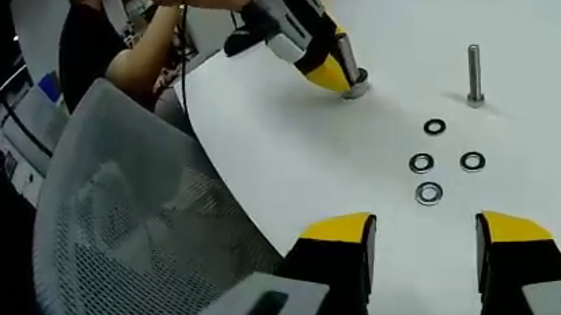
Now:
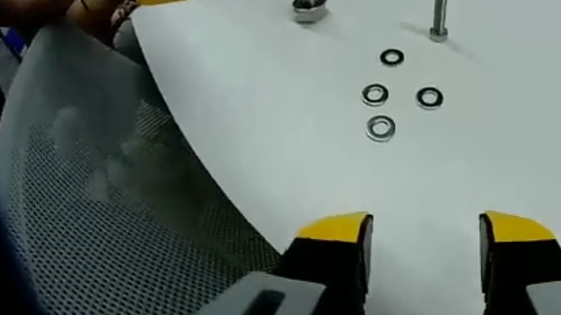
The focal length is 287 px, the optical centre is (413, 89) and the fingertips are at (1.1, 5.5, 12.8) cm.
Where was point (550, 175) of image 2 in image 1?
out of view
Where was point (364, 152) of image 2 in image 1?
[415, 217]
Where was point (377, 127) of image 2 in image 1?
[425, 192]
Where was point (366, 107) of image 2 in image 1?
[414, 176]
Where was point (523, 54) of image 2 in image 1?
[558, 108]
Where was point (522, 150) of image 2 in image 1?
out of view
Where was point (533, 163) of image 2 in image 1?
out of view
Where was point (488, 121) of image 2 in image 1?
[529, 177]
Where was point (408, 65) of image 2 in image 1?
[450, 133]
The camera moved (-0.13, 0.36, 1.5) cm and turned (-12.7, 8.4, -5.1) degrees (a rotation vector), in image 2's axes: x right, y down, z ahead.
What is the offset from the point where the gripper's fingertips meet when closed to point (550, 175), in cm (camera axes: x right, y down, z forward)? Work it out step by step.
In image 1: out of view, so can't triangulate
Depth ≈ 16.6 cm
Right of the camera ≈ 9.0 cm
Down from the camera ≈ 5.7 cm
Offset = (right, down, depth) − fingertips = (9.0, 5.7, 16.6) − (1.1, 5.5, 12.8) = (7.9, 0.2, 3.8) cm
Between the fingers? no
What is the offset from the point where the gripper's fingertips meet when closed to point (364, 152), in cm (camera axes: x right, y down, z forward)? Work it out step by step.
In image 1: (415, 217)
Lens distortion: small
Without the rotation = (415, 217) rotated by (12.7, -8.4, 5.1) degrees = (366, 145)
Shift in y = 145 − 152 = -7 px, too small to triangulate
Depth ≈ 17.8 cm
Right of the camera ≈ -3.1 cm
Down from the camera ≈ 4.1 cm
Offset = (right, down, depth) − fingertips = (-3.1, 4.1, 17.8) − (1.1, 5.5, 12.8) = (-4.2, -1.4, 5.0) cm
Between the fingers? no
